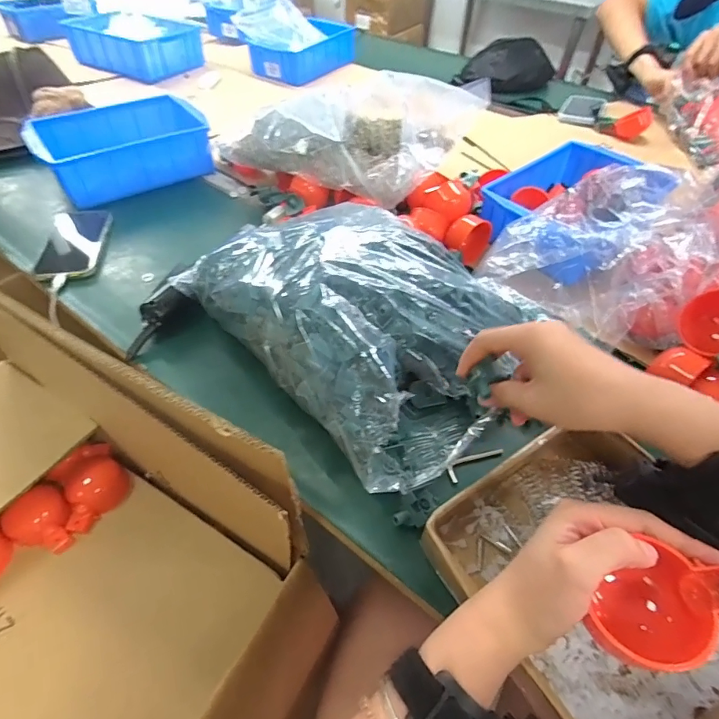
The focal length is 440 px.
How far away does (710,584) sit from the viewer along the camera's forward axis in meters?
0.238

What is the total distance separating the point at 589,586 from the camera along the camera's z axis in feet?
0.719

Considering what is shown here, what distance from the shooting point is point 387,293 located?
408mm

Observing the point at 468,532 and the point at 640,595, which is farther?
the point at 468,532

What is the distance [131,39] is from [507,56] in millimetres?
865

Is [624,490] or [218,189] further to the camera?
[218,189]

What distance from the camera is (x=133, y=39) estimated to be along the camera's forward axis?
997mm

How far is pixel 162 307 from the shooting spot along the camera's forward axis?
1.614ft

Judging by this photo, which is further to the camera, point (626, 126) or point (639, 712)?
point (626, 126)

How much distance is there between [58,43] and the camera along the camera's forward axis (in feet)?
3.866

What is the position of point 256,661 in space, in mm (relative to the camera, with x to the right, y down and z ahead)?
(-91, 268, 387)

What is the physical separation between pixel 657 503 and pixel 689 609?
0.065m

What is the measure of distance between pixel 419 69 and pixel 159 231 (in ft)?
3.124

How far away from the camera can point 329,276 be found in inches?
16.33

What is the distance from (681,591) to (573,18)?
2.335 meters

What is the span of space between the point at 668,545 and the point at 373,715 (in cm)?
18.7

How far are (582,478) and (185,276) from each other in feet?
1.491

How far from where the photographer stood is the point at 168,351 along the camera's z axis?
491 mm

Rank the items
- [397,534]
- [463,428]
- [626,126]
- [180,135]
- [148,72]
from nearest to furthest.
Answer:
[397,534] < [463,428] < [180,135] < [626,126] < [148,72]

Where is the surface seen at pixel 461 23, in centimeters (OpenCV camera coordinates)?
(54.6, -179.3, 233.2)

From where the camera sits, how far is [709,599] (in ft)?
0.769

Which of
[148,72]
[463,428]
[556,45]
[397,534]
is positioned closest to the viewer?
[397,534]

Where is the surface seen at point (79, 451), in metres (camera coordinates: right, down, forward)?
(-0.345, 0.113, 0.539)
